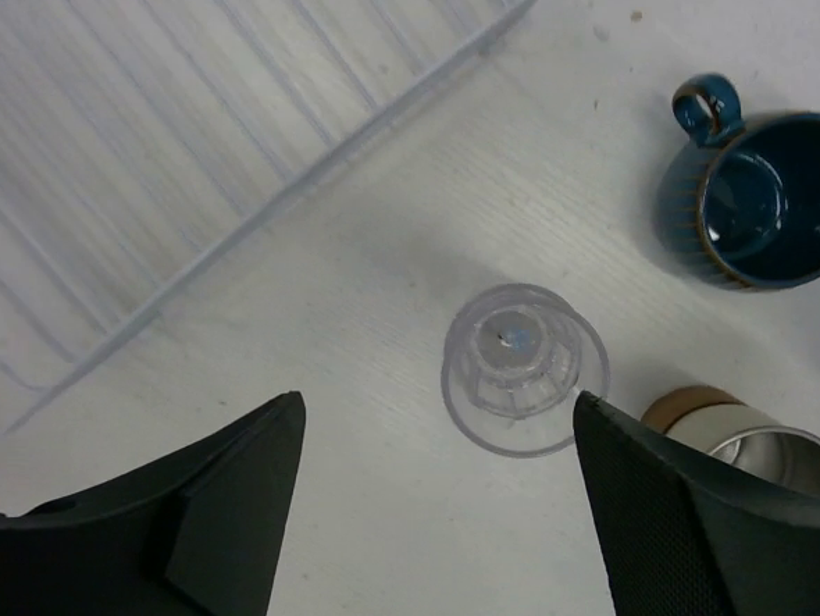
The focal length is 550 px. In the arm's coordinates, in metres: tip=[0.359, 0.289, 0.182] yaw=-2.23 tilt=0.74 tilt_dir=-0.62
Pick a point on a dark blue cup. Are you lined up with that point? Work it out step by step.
Dark blue cup: pixel (765, 199)
Going straight down, the gripper lands at: (449, 319)
Error right in the image ≈ 0.169 m
Error up in the image ≈ 0.066 m
Image right, in the arm's axes = (cos(yaw), sin(yaw)) = (cos(-2.23), sin(-2.23)) = (-0.612, -0.790)
Image up, in the arm's axes = (-sin(yaw), cos(yaw)) = (0.790, -0.612)
Move = error right * image right + error up * image up = 0.169 * (-0.612, -0.790) + 0.066 * (0.790, -0.612) = (-0.051, -0.174) m
New position = tip + move = (0.359, 0.289) + (-0.051, -0.174) = (0.308, 0.115) m
Distance to move = sqrt((-0.051)^2 + (-0.174)^2) = 0.181 m
Lined up (within 0.02 m)? 0.181 >= 0.02, so no
